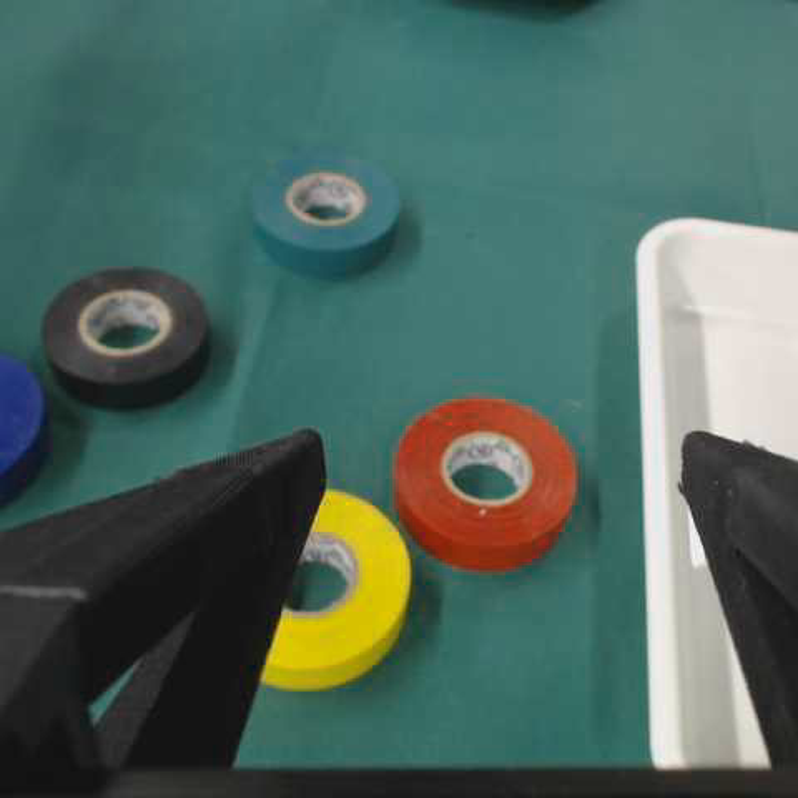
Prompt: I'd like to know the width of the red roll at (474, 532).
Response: 7.1 centimeters

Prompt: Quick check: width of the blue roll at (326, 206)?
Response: 6.7 centimeters

